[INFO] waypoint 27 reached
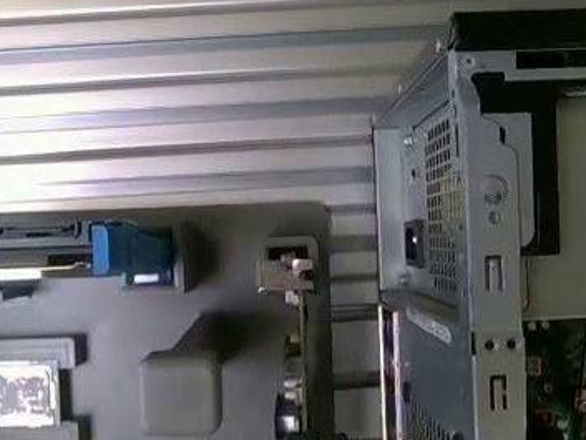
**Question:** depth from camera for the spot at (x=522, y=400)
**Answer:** 208 millimetres.

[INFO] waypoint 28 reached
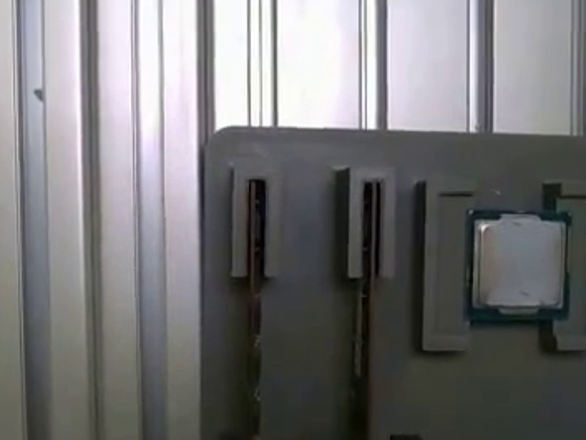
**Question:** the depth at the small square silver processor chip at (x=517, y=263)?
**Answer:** 220 millimetres.

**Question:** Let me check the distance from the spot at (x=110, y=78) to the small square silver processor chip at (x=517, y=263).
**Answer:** 150 millimetres.

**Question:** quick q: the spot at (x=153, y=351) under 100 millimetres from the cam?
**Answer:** No.

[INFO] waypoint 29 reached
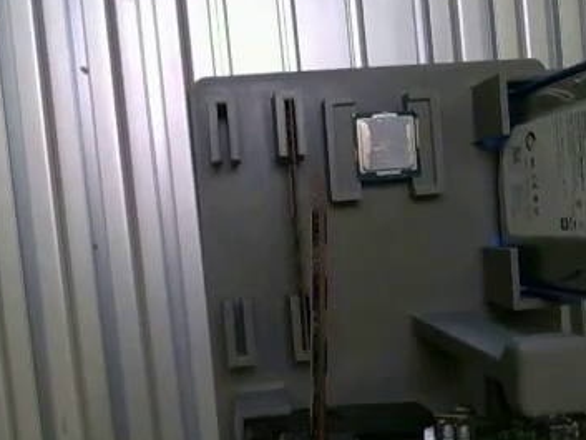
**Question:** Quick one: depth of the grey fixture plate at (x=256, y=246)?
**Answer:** 368 millimetres.

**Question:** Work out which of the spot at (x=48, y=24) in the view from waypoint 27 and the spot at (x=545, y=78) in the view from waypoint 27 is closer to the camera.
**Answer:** The spot at (x=545, y=78) in the view from waypoint 27.

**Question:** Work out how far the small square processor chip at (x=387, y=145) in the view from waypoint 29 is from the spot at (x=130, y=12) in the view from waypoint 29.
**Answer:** 161 millimetres.

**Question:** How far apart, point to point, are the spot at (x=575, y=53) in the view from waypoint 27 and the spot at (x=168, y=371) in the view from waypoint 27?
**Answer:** 174 millimetres.

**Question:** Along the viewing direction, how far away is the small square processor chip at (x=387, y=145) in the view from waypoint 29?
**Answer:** 364 millimetres.

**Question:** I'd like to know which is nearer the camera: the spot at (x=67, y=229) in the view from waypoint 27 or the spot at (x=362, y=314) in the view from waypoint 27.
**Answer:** The spot at (x=67, y=229) in the view from waypoint 27.

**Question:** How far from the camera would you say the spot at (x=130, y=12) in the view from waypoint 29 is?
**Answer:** 368 millimetres.

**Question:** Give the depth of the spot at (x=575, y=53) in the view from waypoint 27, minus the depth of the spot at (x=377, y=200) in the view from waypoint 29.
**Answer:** -158 millimetres.

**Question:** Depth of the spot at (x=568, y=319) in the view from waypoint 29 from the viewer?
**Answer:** 396 millimetres.

